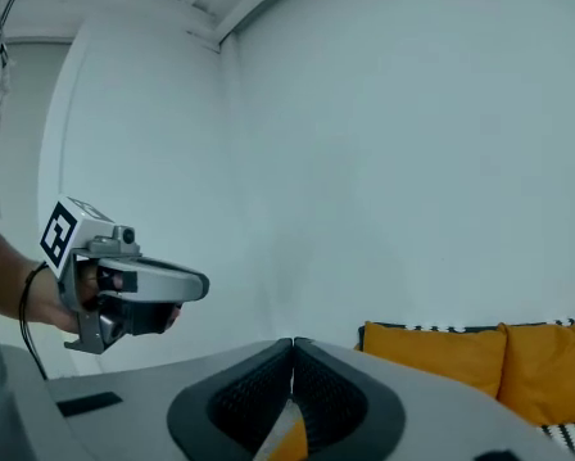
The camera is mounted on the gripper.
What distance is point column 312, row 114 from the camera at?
104.0 centimetres.
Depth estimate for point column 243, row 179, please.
123.6 centimetres.
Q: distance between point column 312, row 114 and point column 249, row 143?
46.3 centimetres.
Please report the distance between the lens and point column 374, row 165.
85.7 centimetres.
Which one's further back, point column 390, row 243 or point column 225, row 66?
Point column 225, row 66.
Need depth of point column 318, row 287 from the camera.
93.6 centimetres.
